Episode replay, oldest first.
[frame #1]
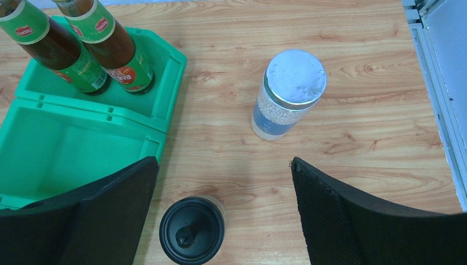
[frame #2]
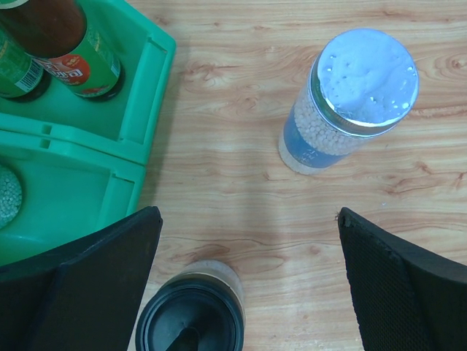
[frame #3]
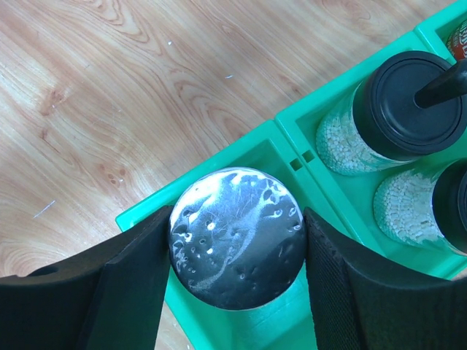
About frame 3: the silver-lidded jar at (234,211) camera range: 0.123 metres
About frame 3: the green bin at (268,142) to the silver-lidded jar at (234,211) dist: 0.097 metres
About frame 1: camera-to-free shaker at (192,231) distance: 0.200 metres
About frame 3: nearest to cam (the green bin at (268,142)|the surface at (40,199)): The green bin at (268,142)
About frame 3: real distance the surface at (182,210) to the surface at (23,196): 0.226 metres
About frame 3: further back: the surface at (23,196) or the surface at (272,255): The surface at (23,196)
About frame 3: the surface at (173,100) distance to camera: 0.289 metres
